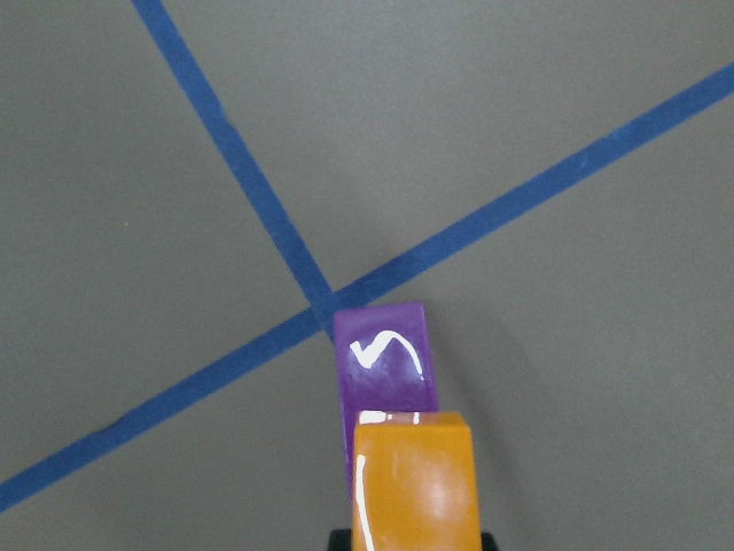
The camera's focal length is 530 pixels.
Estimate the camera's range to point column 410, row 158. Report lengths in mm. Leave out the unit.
199
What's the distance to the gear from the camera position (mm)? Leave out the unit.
Not in this picture
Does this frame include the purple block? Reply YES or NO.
YES
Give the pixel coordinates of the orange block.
column 413, row 482
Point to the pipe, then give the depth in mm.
Pipe not visible
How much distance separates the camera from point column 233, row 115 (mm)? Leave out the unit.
204
